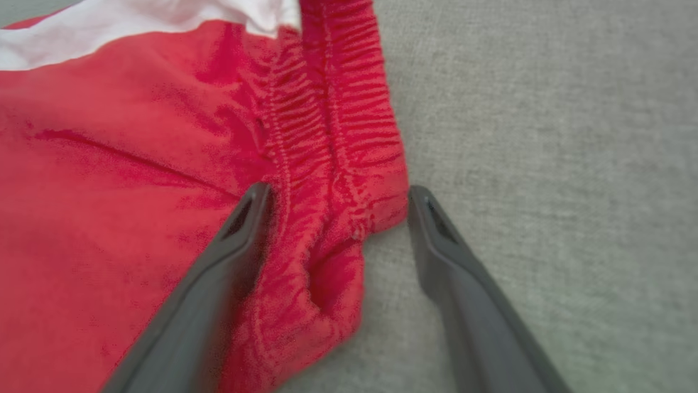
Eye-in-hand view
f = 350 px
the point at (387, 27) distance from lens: 0.142 metres
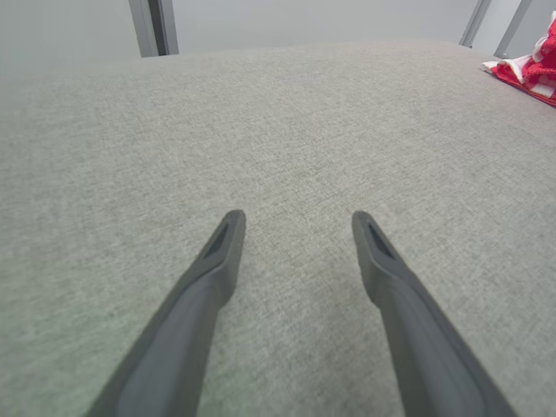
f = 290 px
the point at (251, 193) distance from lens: 0.136 metres
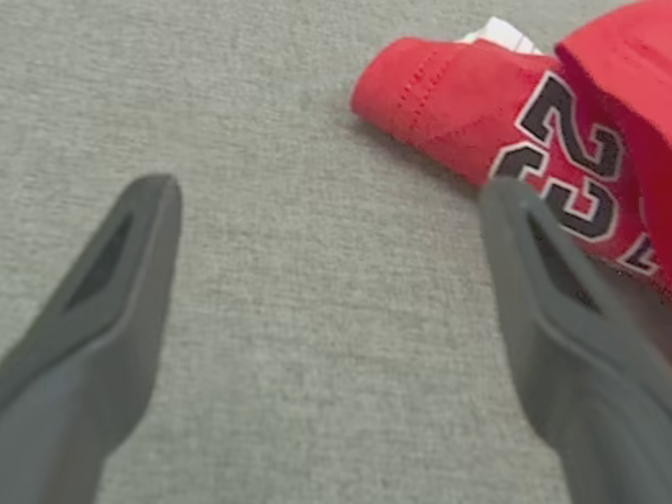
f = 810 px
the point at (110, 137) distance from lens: 0.189 metres
